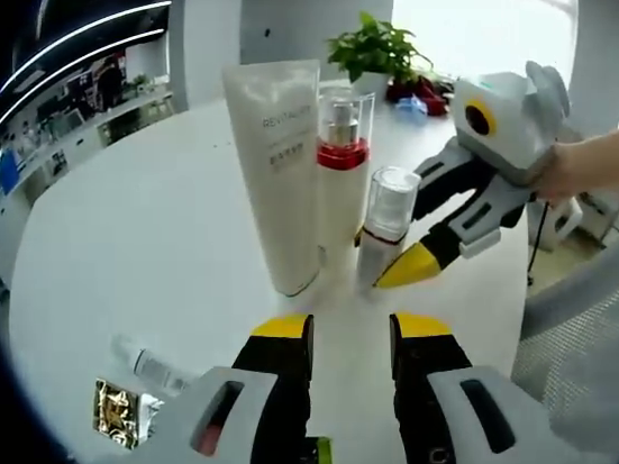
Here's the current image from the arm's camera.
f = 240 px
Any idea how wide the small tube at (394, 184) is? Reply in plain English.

29 mm, roughly.

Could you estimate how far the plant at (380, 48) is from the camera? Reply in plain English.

Roughly 722 mm.

